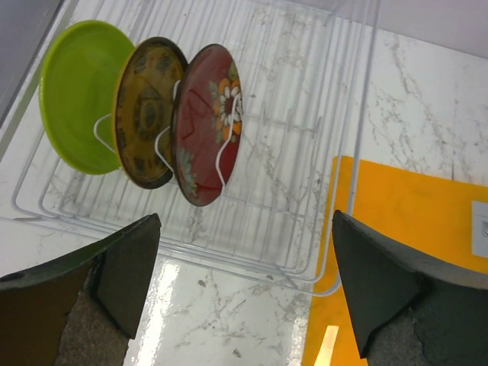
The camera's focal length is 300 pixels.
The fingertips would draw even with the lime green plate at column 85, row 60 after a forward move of 18.1 centimetres.
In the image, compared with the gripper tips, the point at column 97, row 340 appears lower.
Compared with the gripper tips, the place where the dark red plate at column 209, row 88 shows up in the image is higher.
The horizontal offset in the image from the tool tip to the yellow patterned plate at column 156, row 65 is 8.8 centimetres to the left.
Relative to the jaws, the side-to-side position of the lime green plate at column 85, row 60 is 14.8 centimetres to the left.
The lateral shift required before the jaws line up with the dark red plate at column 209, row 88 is 3.7 centimetres to the left.
